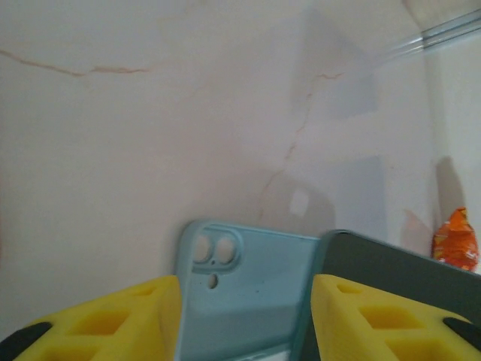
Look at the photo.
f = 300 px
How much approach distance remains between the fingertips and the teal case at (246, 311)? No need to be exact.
Along the tool axis, the teal case at (246, 311) sits beyond the tool tip by 54 mm.
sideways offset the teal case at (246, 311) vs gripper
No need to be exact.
Measured sideways from the fingers, the position of the teal case at (246, 311) is 1 mm right.
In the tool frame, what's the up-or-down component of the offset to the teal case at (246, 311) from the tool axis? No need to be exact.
Seen from the wrist camera, the teal case at (246, 311) sits off the gripper axis vertically, at 74 mm down.
